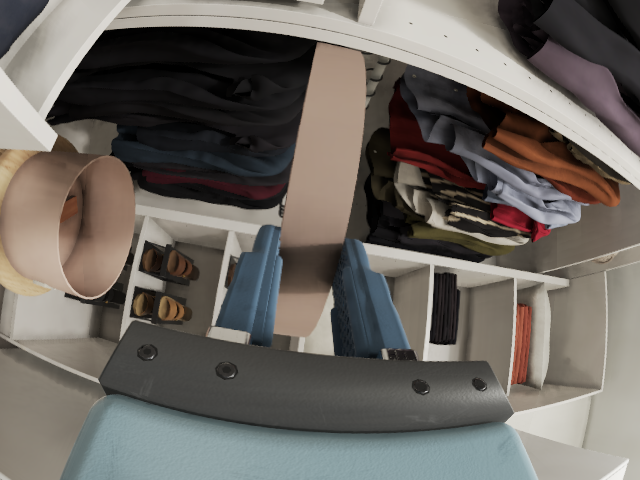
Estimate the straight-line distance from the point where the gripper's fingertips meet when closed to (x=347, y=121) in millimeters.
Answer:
70

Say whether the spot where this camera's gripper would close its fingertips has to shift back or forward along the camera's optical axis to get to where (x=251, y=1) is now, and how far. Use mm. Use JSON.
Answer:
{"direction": "forward", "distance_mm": 104}

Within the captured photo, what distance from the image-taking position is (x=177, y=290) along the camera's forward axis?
3.992 ft

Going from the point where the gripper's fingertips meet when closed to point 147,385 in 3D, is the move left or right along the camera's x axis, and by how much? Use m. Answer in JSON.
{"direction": "left", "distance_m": 0.027}

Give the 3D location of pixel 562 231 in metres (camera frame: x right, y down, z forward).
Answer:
(1.088, -0.038, 1.051)

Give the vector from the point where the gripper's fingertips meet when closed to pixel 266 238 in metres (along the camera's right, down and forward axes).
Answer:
(-0.017, -0.009, -0.024)

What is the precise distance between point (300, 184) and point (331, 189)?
0.014 metres

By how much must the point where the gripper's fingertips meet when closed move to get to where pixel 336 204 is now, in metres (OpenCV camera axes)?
(0.014, -0.024, -0.015)

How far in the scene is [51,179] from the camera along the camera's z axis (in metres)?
0.291

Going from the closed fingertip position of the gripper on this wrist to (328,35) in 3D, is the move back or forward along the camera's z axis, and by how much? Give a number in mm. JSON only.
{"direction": "forward", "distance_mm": 137}

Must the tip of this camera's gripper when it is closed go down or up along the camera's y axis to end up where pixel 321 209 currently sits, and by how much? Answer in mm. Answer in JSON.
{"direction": "up", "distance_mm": 22}

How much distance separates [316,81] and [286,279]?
10.3cm

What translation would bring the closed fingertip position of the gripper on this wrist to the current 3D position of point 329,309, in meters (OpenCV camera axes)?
(0.039, 0.230, 0.863)

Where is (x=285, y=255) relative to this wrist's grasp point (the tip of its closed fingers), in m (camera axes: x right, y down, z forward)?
(-0.010, -0.001, -0.008)

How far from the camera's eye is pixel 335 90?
14.0cm

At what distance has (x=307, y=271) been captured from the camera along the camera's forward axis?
0.150 metres

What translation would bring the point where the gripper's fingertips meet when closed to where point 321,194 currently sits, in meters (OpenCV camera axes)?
(0.007, -0.029, -0.016)

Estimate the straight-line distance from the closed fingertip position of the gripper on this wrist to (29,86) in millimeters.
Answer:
303

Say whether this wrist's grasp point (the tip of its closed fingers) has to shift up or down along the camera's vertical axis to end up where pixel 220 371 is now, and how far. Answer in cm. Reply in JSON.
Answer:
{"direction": "down", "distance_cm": 1.9}
